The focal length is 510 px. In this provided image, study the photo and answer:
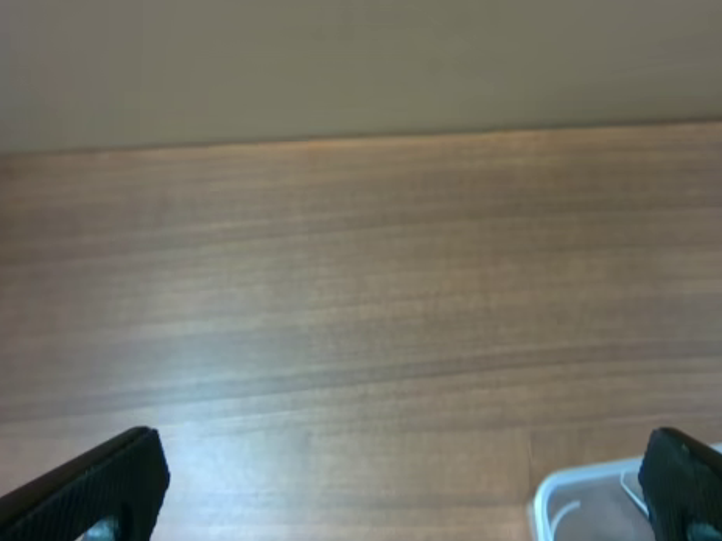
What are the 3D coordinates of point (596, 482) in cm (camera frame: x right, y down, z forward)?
(16.8, 15.1, 34.2)

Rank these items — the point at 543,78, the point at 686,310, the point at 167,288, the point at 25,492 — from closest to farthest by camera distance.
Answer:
the point at 25,492 → the point at 686,310 → the point at 543,78 → the point at 167,288

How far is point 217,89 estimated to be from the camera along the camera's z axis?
460 mm

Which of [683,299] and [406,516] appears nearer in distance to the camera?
[406,516]

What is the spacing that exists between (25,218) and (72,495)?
0.541 m

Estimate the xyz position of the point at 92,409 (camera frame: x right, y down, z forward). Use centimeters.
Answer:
(-21.5, 11.3, 42.6)

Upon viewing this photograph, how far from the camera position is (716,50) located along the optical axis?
38.8 cm

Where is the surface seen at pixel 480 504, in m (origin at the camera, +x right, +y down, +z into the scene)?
(0.085, 0.166, 0.349)

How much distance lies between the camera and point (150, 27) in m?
0.403

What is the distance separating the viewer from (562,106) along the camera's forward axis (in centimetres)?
45.7

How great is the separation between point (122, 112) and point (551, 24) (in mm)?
390

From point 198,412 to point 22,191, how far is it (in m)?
0.315

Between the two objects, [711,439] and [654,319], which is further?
[654,319]

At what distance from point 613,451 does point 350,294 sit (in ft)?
0.779

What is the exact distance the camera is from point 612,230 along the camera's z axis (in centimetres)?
42.4

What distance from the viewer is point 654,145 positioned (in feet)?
1.492

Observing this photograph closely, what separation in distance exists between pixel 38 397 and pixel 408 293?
0.317 metres

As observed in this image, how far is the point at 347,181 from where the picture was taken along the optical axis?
48.7cm

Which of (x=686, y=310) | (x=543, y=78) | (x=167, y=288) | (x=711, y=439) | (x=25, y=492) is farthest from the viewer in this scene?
(x=167, y=288)

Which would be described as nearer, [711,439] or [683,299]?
[711,439]

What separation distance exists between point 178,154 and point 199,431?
0.923 ft

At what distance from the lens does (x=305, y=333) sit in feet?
1.399

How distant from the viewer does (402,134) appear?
502mm
